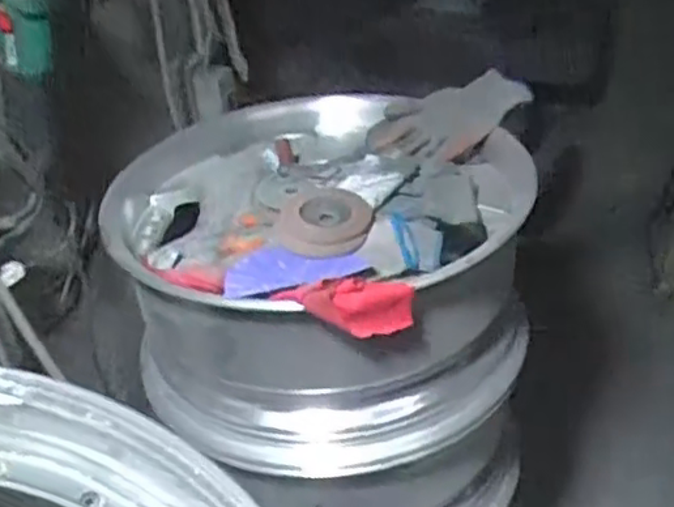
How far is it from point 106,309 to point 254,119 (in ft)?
1.189

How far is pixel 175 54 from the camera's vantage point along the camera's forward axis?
3.671ft

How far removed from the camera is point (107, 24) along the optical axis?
1022 millimetres

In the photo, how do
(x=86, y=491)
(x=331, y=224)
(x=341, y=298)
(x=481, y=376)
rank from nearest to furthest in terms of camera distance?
(x=86, y=491), (x=341, y=298), (x=331, y=224), (x=481, y=376)

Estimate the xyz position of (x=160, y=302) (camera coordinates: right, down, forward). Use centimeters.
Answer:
(-18.2, 5.0, 80.5)

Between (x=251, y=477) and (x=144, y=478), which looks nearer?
(x=144, y=478)

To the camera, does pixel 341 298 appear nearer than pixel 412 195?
Yes

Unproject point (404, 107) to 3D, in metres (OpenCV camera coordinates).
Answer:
(0.085, -0.183, 0.984)

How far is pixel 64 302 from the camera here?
1027 mm

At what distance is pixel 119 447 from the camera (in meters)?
0.513

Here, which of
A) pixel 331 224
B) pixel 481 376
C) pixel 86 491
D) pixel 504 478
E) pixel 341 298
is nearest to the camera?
pixel 86 491

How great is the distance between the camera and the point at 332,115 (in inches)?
40.74

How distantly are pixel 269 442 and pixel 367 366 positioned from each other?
0.156 metres

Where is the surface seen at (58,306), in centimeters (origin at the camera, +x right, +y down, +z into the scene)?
(-37.2, 7.1, 104.4)

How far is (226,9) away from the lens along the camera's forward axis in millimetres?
1187

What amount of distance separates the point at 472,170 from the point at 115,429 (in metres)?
0.547

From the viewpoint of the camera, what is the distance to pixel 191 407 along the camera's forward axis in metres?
0.861

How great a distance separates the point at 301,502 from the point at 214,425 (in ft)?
0.435

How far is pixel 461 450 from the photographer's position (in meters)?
0.907

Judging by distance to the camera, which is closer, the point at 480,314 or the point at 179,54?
the point at 480,314

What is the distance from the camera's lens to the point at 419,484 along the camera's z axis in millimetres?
892

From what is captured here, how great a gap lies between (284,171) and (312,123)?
178 millimetres

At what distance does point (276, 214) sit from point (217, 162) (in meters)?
0.226
